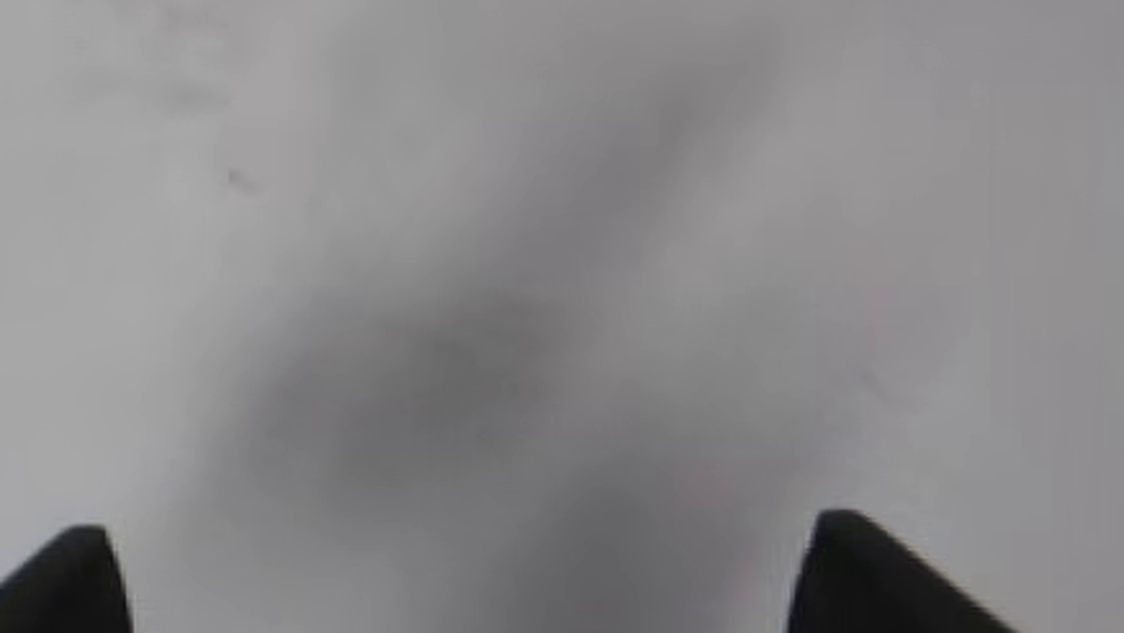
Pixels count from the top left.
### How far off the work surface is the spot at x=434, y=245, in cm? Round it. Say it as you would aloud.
zero centimetres

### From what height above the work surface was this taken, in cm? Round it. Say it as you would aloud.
twenty-six centimetres

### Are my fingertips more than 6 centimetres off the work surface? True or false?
true

